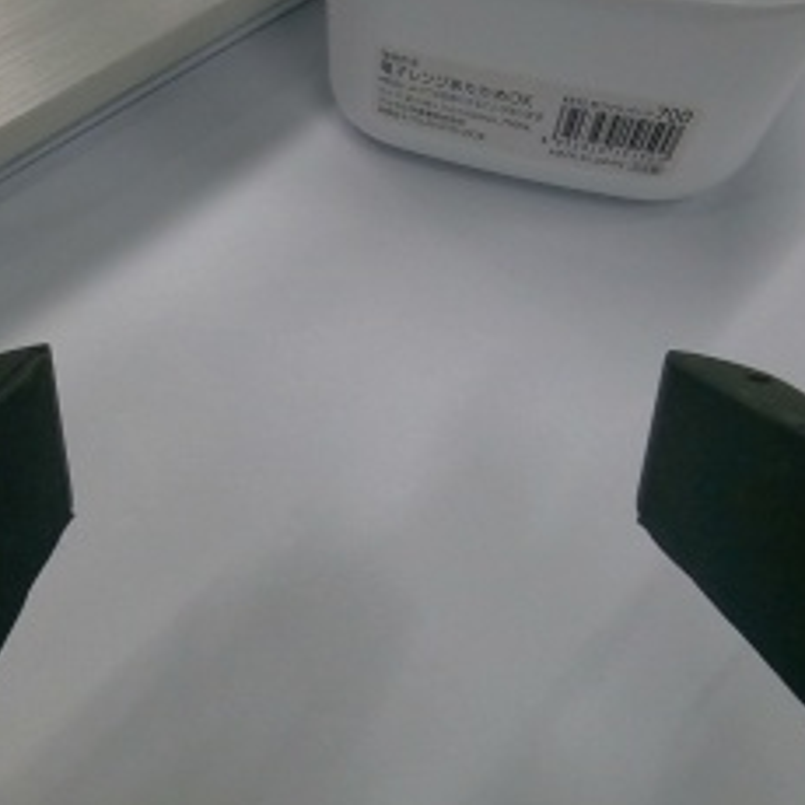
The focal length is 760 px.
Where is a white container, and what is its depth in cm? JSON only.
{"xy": [596, 89], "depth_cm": 15.7}
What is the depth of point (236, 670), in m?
0.133
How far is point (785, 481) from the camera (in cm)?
8.0
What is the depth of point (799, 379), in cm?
15.9
